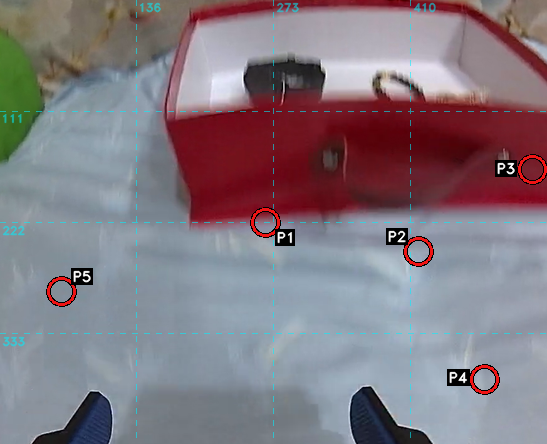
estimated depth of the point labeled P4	172 mm
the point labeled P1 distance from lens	268 mm
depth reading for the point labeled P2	225 mm
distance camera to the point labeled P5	234 mm
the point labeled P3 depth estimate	248 mm
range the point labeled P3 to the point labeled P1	212 mm
